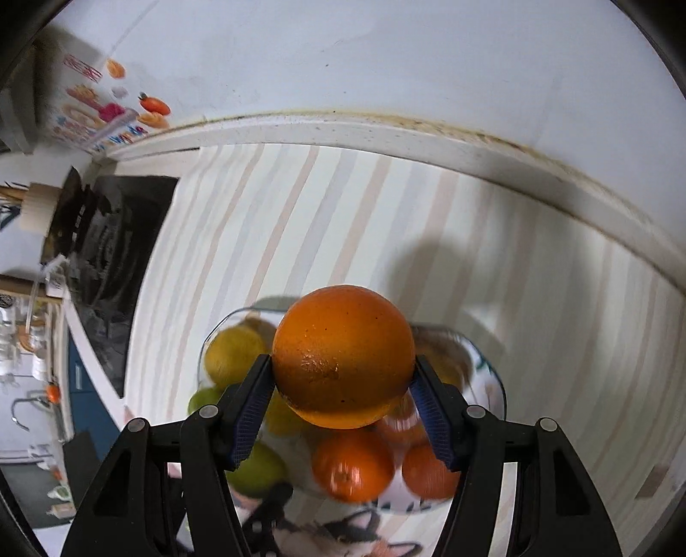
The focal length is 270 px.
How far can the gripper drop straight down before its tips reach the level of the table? Approx. 0.082m.
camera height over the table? Approx. 0.209m.
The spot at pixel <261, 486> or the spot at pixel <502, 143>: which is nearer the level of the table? The spot at pixel <502, 143>.
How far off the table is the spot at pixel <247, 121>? Approx. 0.039m.
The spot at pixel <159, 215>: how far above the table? Approx. 0.000m.
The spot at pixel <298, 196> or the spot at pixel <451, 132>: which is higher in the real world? The spot at pixel <451, 132>.
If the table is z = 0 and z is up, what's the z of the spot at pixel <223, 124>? Approx. 0.040m.
